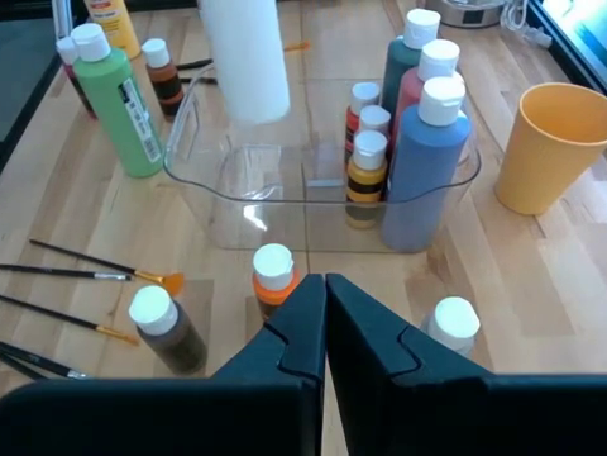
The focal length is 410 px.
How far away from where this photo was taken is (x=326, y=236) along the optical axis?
38.2cm

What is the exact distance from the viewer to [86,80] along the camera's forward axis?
35.8 centimetres

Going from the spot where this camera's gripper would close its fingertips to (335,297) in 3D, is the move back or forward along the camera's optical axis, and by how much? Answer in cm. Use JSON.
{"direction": "back", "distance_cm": 1.9}

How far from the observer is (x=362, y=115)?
1.171 ft

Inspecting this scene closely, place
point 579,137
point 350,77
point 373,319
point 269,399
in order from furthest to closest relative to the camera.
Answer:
point 350,77
point 579,137
point 373,319
point 269,399

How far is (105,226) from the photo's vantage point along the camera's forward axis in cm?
42.6

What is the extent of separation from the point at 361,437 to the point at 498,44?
0.66 meters

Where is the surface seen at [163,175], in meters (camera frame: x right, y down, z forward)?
(-0.162, -0.061, 0.467)

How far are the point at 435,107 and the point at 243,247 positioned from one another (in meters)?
0.22

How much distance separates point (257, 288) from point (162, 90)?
0.32 m

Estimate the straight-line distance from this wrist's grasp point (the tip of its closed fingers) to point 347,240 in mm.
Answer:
276

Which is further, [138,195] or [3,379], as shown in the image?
[138,195]

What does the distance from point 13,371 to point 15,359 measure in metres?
0.01

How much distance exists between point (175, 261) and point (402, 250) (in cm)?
22.1

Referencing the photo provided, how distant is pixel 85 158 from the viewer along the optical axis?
48.9cm

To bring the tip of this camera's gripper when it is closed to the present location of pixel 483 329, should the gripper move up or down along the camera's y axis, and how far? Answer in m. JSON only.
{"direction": "down", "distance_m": 0.068}

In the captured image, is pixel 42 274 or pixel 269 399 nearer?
pixel 269 399

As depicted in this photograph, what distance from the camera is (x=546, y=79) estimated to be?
545 millimetres

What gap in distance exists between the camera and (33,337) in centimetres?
35.4

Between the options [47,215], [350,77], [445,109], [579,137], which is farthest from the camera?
[350,77]

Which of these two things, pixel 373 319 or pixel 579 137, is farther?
pixel 579 137

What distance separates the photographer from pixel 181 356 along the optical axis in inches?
11.68

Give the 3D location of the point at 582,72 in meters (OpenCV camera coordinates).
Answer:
(0.357, -0.198, 0.524)

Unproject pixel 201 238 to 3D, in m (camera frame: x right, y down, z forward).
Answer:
(-0.104, 0.011, 0.414)

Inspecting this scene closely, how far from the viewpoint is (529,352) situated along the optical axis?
1.097 ft

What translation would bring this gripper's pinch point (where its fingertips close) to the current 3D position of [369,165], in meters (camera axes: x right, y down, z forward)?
(0.049, -0.072, 0.241)

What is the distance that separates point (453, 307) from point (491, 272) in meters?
0.15
